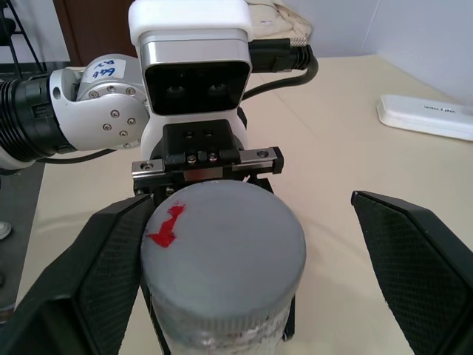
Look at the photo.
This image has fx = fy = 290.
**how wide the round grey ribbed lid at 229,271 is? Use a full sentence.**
The round grey ribbed lid at 229,271 measures 5 cm across.

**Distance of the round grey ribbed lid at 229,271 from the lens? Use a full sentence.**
The round grey ribbed lid at 229,271 lies at roughly 8 cm from the camera.

